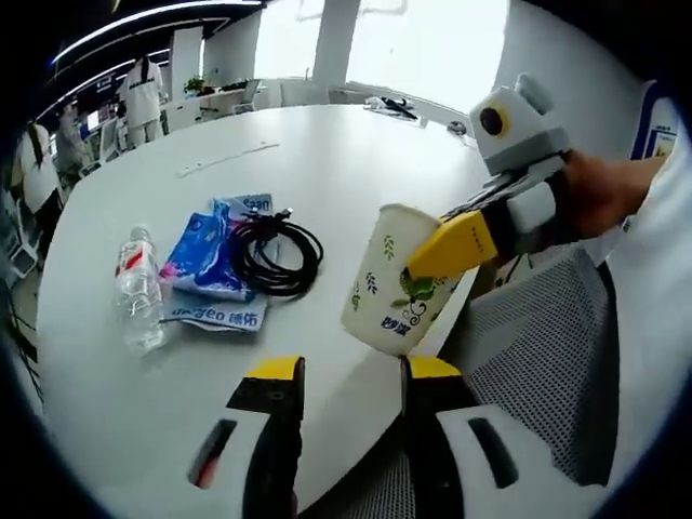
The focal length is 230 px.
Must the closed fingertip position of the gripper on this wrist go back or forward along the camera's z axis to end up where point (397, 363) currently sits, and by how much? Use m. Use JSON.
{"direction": "forward", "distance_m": 0.072}

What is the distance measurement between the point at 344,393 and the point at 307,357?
0.046 m

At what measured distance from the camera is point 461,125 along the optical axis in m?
1.323

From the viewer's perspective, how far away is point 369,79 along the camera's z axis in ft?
7.064

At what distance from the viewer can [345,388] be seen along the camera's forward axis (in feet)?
0.568

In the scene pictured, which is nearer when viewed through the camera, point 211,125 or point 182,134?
point 182,134

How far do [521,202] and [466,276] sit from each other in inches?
8.67

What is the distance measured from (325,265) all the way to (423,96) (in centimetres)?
256.0

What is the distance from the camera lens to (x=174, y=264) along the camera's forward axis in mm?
192

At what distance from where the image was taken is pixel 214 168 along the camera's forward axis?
1.349 ft

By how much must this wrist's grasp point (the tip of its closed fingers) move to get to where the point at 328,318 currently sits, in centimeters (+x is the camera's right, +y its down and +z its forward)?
(-2.3, 1.0, 9.6)

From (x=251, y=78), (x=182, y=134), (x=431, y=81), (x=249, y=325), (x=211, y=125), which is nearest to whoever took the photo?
(x=249, y=325)

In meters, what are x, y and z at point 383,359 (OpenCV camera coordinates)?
(0.028, 0.095, 0.198)

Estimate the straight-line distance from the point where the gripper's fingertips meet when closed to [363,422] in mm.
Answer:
91

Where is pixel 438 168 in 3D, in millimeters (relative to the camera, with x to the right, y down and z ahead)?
(252, -266, 608)

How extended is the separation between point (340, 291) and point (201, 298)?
0.486 feet

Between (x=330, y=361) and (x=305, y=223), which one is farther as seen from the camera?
(x=305, y=223)

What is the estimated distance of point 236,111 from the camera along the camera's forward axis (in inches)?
91.78

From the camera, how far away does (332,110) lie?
1039 mm

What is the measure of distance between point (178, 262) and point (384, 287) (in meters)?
0.221

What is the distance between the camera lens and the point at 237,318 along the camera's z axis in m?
0.183

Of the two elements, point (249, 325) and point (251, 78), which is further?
point (251, 78)

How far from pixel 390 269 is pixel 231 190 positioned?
35.5 centimetres

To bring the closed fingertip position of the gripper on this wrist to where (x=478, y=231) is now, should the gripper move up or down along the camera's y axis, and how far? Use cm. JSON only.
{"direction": "up", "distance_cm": 6.4}

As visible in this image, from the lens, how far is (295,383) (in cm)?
8.5

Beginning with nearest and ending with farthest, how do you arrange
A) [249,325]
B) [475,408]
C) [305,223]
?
[475,408] < [249,325] < [305,223]

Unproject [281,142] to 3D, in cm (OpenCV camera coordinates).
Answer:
(-20.1, -32.4, 56.0)
